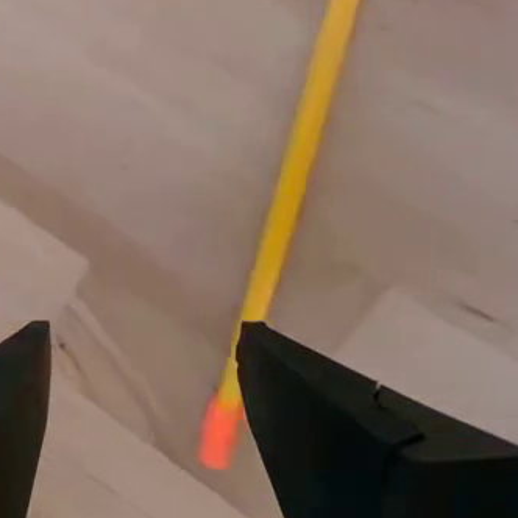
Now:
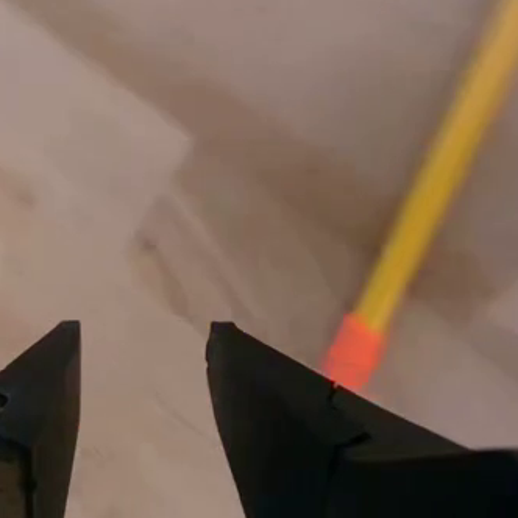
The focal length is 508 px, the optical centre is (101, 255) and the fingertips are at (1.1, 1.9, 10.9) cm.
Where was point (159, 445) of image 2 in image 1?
[84, 508]
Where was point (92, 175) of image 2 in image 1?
[13, 288]
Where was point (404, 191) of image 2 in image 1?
[245, 301]
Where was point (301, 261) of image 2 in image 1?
[178, 356]
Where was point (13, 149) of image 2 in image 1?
out of view
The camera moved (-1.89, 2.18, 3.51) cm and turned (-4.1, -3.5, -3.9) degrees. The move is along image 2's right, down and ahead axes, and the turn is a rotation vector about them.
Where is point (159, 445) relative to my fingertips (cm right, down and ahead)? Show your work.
Match in image 1: (84, 508)
Lens distortion: small
Without the rotation = (84, 508) rotated by (4.1, 3.5, 3.9) degrees = (100, 463)
Parallax in x = 100 - 159 = -59 px
Pixels from centre = 100 - 101 = -1 px
Depth = (focal length × move right - pixels from centre × move ahead) / parallax = (508 × (-1.89) - (-1) × 3.51) / (-59) = (-960.12 - (-3.51)) / (-59) = -956.61 / (-59) = 16.2 cm
Right of the camera = (x - centre x) × depth / focal length = (159 - 101) × 16.2 / 508 = 1.8 cm
Down from the camera = (y - centre y) × depth / focal length = (445 - 255) × 16.2 / 508 = 6.1 cm
From the fingertips = (right, down, depth) - fingertips = (1.8, 6.1, 16.2) - (1.1, 1.9, 10.9) = (0.7, 4.2, 5.3) cm
Would the fingertips close on that exact spot? no
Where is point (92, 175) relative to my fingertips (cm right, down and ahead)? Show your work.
Match in image 1: (13, 288)
Lens distortion: small
Without the rotation = (13, 288) rotated by (4.1, 3.5, 3.9) degrees = (44, 247)
Parallax in y = 247 - 175 = 72 px
Pixels from centre = 247 - 255 = -8 px
Depth = (focal length × move down - pixels from centre × move ahead) / parallax = (508 × 2.18 - (-8) × 3.51) / 72 = (1107.44 - (-28.08)) / 72 = 1135.52 / 72 = 15.8 cm
Right of the camera = (x - centre x) × depth / focal length = (92 - 101) × 15.8 / 508 = -0.3 cm
Down from the camera = (y - centre y) × depth / focal length = (175 - 255) × 15.8 / 508 = -2.5 cm
From the fingertips = (right, down, depth) - fingertips = (-0.3, -2.5, 15.8) - (1.1, 1.9, 10.9) = (-1.4, -4.4, 4.9) cm
Would the fingertips close on that exact spot? no
